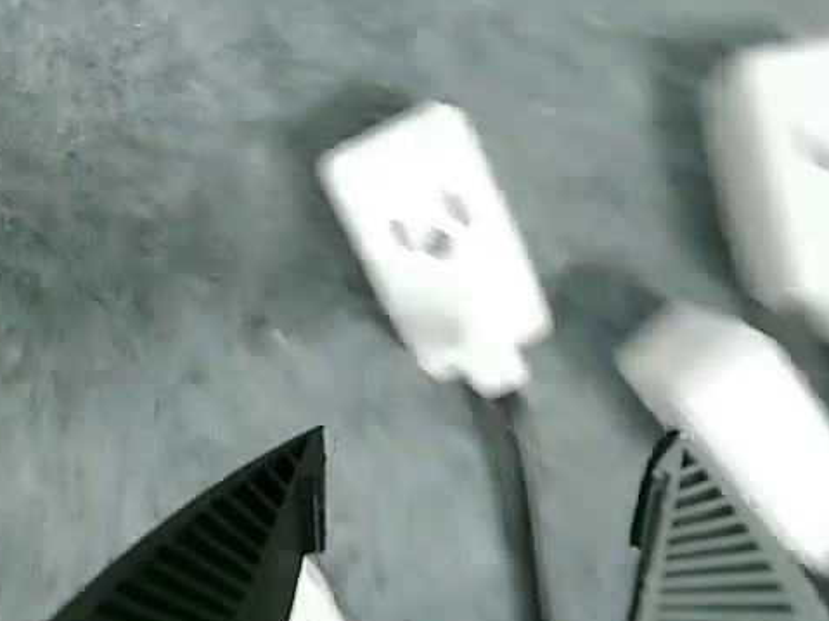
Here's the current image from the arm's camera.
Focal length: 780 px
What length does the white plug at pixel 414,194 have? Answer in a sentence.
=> The length of the white plug at pixel 414,194 is about 6.2 cm.
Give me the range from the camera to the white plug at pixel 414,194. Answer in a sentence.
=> The camera depth at the white plug at pixel 414,194 is 15.5 cm.
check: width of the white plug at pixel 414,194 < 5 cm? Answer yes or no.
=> Yes
